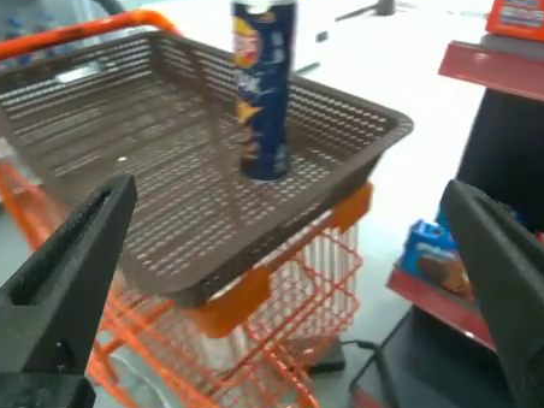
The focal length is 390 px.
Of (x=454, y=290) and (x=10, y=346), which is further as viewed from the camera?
(x=454, y=290)

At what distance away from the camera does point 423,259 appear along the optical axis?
2.360 feet

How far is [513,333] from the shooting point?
0.301ft

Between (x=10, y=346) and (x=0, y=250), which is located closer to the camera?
(x=10, y=346)

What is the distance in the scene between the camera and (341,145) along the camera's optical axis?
20.70 inches

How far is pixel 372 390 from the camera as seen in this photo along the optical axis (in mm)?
1049

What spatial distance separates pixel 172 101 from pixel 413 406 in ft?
3.022

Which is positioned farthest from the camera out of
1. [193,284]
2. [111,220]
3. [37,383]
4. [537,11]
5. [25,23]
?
[25,23]

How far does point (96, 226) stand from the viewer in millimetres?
98

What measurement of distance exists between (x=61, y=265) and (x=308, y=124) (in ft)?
1.599

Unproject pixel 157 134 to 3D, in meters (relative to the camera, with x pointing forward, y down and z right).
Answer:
(0.585, -0.103, -0.170)

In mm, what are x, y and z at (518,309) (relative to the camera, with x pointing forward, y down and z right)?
(90, 24, 55)

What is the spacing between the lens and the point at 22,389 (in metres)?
0.061

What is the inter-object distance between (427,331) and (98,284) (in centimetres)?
117.5

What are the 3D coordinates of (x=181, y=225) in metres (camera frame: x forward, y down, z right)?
(0.445, 0.025, -0.103)

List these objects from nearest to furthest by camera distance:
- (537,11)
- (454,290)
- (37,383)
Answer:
(37,383), (537,11), (454,290)

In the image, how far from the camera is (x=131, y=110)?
2.085 feet

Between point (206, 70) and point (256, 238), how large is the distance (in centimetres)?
41.6

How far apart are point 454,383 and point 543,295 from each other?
1122 millimetres

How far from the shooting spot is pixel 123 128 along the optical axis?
60.0cm

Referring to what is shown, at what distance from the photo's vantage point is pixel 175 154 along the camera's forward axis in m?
0.548

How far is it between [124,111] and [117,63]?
106 millimetres
